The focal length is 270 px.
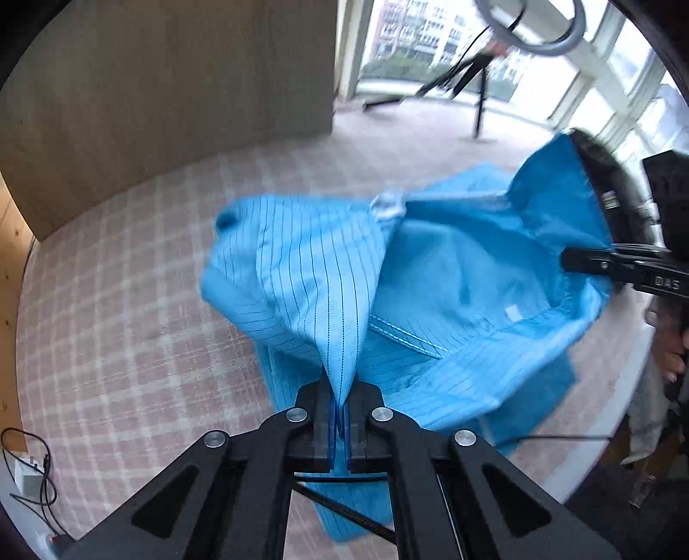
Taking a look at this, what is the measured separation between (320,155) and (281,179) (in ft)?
0.231

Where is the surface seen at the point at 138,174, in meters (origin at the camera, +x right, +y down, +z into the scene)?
(-0.298, -0.170, 0.274)

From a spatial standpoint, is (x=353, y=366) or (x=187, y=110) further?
(x=187, y=110)

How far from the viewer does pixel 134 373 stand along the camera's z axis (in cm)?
19.1

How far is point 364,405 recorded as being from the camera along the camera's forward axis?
83 millimetres

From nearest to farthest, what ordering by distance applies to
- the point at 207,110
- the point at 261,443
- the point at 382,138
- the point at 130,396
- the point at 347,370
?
the point at 261,443, the point at 347,370, the point at 130,396, the point at 207,110, the point at 382,138

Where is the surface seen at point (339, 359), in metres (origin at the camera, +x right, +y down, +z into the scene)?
(-0.001, 0.026, 0.096)

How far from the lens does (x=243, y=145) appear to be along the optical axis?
1.063 feet

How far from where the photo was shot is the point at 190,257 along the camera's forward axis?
0.246 meters

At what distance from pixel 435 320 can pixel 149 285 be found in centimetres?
28.5

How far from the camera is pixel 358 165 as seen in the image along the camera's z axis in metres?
0.327

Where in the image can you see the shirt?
(556, 203)

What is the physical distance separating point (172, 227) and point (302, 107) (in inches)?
9.50

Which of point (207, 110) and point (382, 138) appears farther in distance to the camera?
point (382, 138)

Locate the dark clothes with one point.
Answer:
(603, 190)

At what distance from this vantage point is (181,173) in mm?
294

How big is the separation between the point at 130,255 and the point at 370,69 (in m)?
0.567

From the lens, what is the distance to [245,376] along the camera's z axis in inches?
8.23

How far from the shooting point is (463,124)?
437 mm
